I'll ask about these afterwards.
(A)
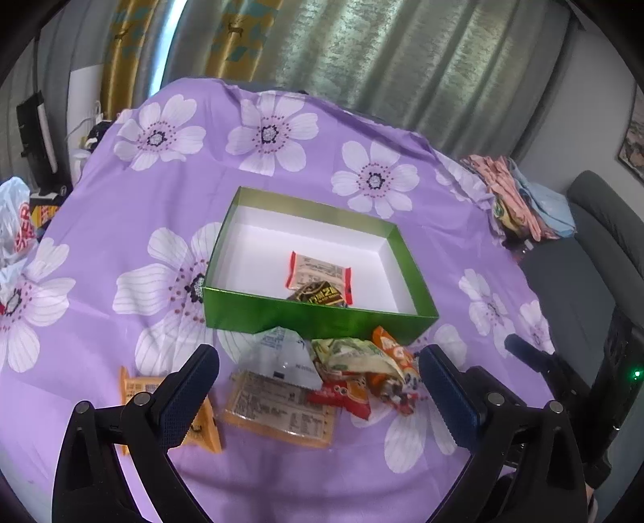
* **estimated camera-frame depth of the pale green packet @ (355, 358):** 22 cm.
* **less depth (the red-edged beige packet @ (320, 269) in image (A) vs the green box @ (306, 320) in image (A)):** The green box.
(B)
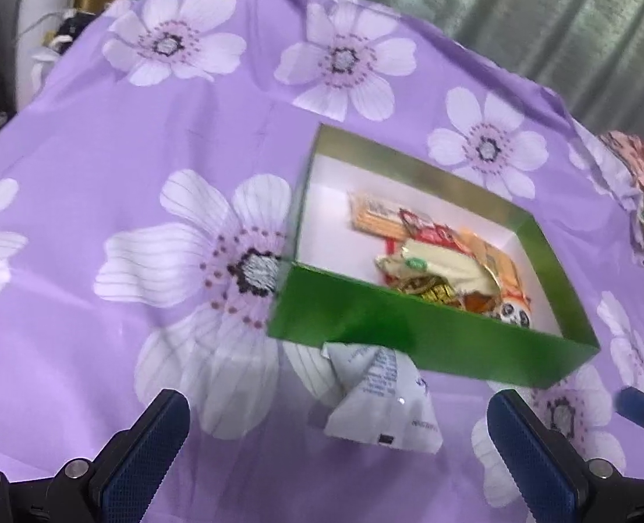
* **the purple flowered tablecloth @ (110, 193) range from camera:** 26 cm.
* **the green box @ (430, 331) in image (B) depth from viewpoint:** 21 cm.
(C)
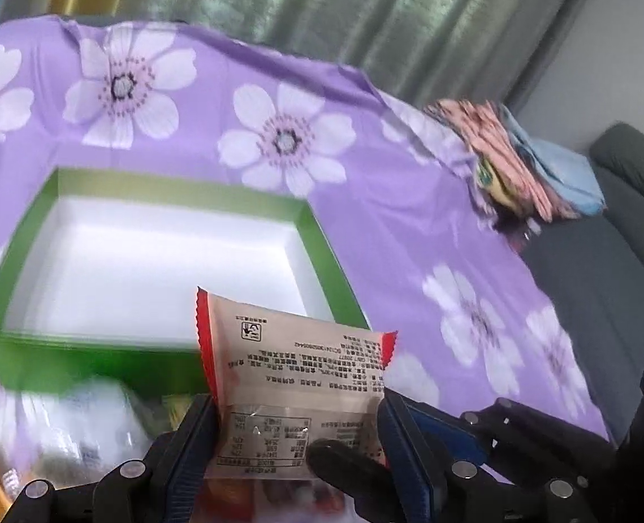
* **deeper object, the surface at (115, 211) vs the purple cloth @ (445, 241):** The purple cloth @ (445, 241).
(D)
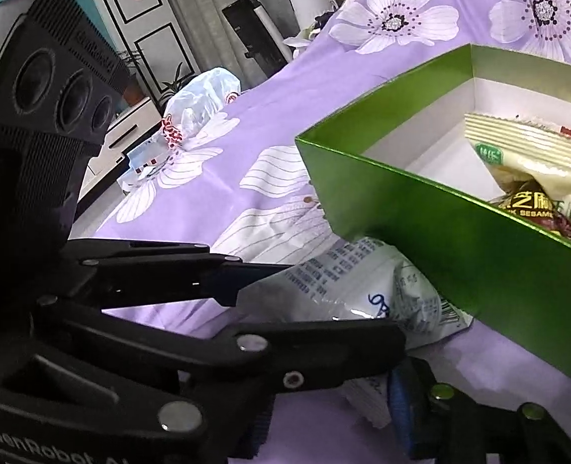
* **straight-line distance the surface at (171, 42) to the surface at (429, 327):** 252 cm.
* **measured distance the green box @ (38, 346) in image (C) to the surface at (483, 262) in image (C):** 77 cm.
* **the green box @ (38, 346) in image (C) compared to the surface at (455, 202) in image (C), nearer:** The green box @ (38, 346) in image (C).
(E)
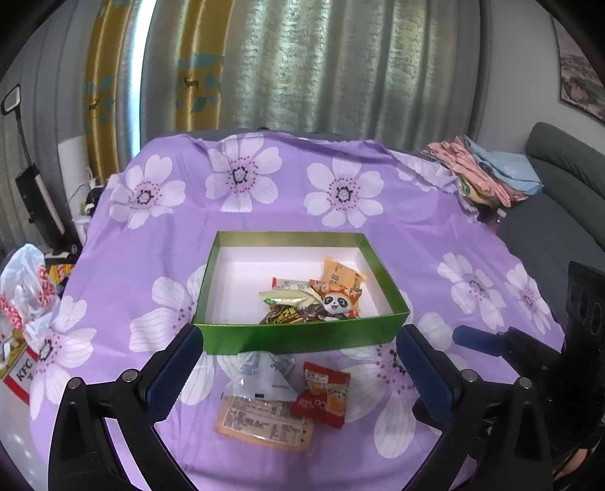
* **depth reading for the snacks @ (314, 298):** 29 cm.
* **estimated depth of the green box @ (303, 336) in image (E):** 27 cm.
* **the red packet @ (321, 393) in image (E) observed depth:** 23 cm.
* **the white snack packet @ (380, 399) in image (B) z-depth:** 17 cm.
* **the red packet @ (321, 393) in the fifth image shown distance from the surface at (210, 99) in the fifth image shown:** 110 cm.
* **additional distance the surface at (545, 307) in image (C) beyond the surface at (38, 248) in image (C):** 42 cm.
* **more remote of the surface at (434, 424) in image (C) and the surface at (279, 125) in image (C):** The surface at (279, 125) in image (C).
